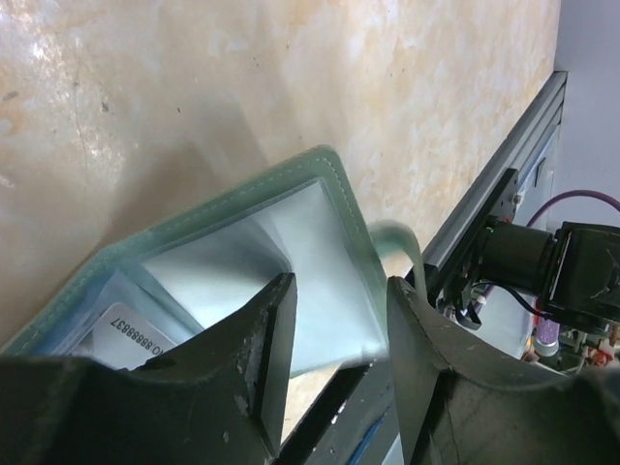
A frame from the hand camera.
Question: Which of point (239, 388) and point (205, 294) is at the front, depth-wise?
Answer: Point (239, 388).

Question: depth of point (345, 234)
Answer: 14.2 centimeters.

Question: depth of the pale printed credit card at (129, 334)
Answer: 13.7 centimeters.

